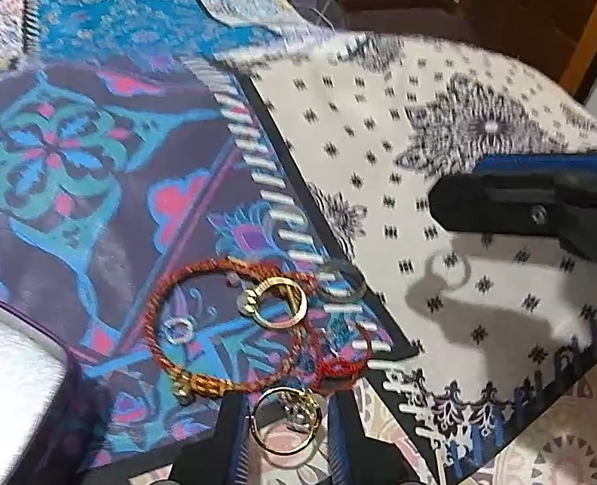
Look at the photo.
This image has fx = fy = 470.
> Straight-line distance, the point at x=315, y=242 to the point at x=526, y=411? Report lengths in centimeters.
It's about 11.2 cm.
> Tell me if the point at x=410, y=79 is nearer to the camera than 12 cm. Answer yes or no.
no
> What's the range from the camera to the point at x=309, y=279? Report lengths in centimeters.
The depth is 19.0 cm.
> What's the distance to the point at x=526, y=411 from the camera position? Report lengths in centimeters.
14.5 cm or so.
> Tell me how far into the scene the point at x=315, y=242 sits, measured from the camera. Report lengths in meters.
I'd estimate 0.203 m.
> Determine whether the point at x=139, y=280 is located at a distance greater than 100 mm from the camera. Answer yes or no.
yes
